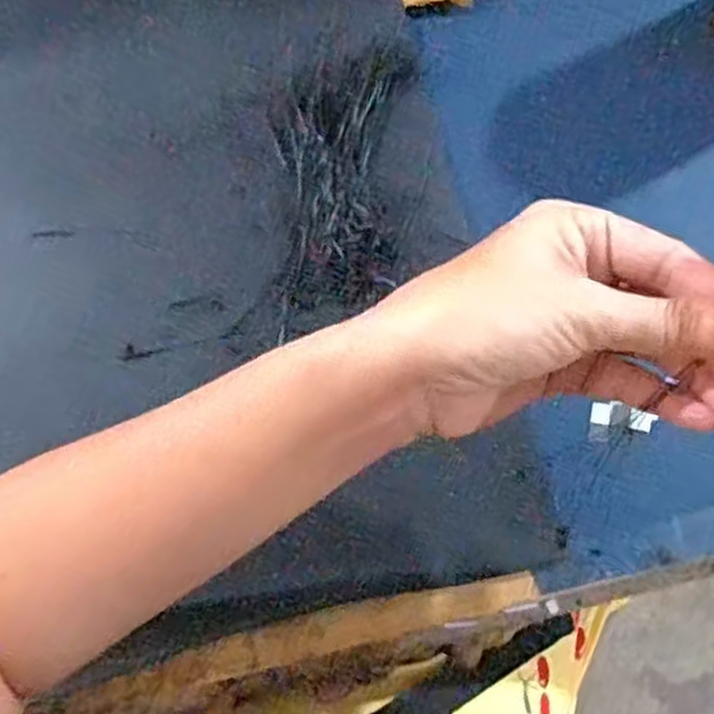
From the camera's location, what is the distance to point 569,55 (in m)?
0.46

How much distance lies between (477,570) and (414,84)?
10.74 inches

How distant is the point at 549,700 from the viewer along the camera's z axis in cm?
47.0

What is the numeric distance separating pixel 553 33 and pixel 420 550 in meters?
0.31

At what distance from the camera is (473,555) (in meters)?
0.39

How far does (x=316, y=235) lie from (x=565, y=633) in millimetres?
288

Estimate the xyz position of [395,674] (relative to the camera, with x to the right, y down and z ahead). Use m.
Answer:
(0.022, 0.174, 0.429)

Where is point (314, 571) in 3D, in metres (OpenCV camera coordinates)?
(-0.020, 0.106, 0.387)

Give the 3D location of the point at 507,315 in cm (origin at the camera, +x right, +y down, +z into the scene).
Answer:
(4.8, -1.3, 24.7)

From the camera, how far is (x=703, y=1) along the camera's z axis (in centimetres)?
45.5

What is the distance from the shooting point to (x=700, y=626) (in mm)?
1068

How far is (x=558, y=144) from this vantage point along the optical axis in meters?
0.45

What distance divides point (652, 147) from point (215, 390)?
30.8 cm

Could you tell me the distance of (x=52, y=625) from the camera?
28.5 cm

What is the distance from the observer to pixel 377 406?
25.9cm

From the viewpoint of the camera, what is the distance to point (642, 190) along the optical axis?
44.2 centimetres

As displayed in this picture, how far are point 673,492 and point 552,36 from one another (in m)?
0.27
